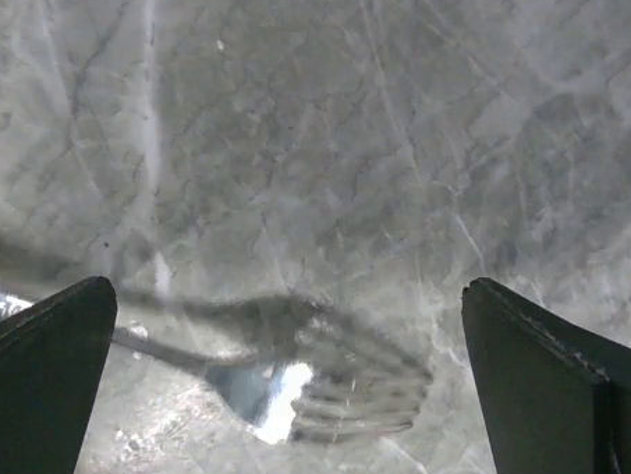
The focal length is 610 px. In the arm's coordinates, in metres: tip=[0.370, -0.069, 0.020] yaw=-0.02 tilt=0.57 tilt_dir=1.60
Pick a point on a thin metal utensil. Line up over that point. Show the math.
Thin metal utensil: at (305, 400)
Going straight down, the gripper lands at: (289, 275)
Gap right in the image ≈ 0.004 m
Gap up in the image ≈ -0.039 m
Image right, in the arm's axes = (cos(yaw), sin(yaw)) = (cos(-0.02), sin(-0.02)) = (1.000, -0.020)
Image up, in the arm's axes = (-sin(yaw), cos(yaw)) = (0.020, 1.000)
Move = gap right * image right + gap up * image up = 0.004 * (1.000, -0.020) + (-0.039) * (0.020, 1.000) = (0.003, -0.039) m
Goal = tip + move = (0.370, -0.069) + (0.003, -0.039) = (0.373, -0.108) m
Length of the move = sqrt(0.003^2 + (-0.039)^2) = 0.039 m
Lined up to begin with (within 0.02 m)? 0.039 >= 0.02, so no
